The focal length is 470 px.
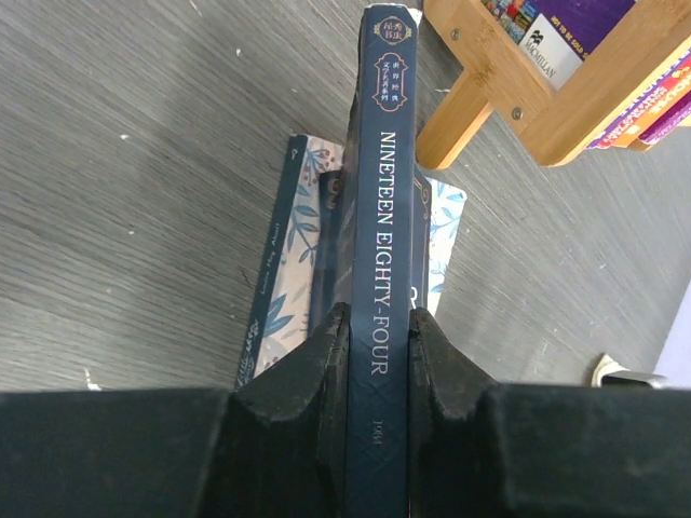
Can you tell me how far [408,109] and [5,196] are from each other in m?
0.178

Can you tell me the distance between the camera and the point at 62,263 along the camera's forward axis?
22.3 cm

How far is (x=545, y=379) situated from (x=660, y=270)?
31.2cm

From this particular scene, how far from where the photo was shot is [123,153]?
0.750ft

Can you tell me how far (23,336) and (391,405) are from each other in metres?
0.189

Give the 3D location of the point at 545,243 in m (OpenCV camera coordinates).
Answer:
(0.205, -0.016, 0.461)

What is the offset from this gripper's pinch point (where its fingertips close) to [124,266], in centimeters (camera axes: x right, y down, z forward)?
(-11.8, -1.5, 8.9)

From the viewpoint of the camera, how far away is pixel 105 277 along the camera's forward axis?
23.4cm

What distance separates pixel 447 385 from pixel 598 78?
206mm

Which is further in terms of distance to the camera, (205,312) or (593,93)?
(205,312)

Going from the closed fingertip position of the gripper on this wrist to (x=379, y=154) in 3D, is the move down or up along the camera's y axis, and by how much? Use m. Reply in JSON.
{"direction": "up", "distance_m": 0.047}

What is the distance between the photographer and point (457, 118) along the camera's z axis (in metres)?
0.297

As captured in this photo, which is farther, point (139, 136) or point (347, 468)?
point (139, 136)

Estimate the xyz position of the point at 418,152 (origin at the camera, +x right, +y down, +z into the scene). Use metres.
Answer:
(0.053, -0.076, 0.332)

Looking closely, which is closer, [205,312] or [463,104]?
[205,312]

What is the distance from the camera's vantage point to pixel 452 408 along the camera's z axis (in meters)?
0.067

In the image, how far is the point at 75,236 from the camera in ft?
0.735

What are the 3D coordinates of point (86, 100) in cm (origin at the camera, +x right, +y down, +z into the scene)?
(-11.4, -7.0, 21.6)

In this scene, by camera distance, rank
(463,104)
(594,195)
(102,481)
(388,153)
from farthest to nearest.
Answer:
(594,195) → (463,104) → (388,153) → (102,481)

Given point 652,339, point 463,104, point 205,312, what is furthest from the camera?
point 652,339

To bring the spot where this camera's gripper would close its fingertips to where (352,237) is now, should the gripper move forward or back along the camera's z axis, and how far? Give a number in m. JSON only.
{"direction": "back", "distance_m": 0.019}

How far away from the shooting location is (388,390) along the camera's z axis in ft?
0.368

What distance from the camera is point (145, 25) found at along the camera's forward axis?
0.223m

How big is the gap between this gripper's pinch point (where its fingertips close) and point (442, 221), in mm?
185

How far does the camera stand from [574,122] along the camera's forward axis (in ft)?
0.763

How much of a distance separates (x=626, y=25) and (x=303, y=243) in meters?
0.194
